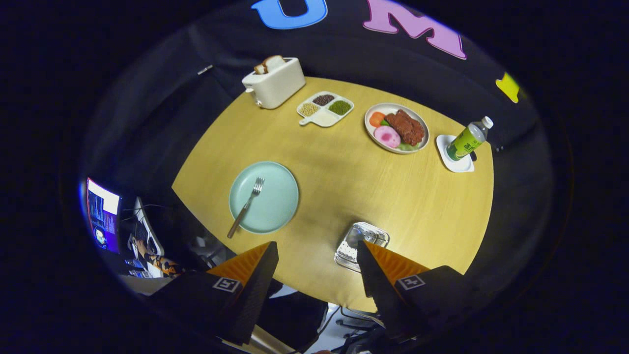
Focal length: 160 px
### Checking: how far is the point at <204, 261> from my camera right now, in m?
The distance between the lens and the point at <204, 261> is 0.735 metres.

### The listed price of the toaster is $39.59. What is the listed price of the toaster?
The listed price of the toaster is $39.59.

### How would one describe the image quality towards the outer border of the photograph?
Dark, with strong fisheye distortion

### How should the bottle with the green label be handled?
It should be grasped gently around its body and kept upright so that it does not tip over.

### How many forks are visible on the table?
One fork

